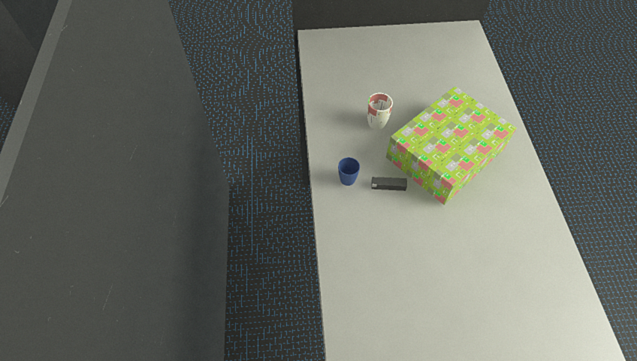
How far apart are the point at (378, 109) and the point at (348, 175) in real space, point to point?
8.9 inches

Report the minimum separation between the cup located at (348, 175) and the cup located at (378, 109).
5.1 inches

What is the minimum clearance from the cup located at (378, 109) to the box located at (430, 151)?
2.2 inches

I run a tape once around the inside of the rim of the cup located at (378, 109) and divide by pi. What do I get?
2.0 inches

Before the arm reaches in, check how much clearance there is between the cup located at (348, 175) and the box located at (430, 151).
3.3 inches

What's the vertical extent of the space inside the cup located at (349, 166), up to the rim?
1.8 inches

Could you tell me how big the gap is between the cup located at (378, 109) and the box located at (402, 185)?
5.7 inches

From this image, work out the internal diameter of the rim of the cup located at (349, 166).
1.7 inches

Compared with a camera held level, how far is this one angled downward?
58 degrees

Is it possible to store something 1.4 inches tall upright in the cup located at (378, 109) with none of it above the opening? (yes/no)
Yes

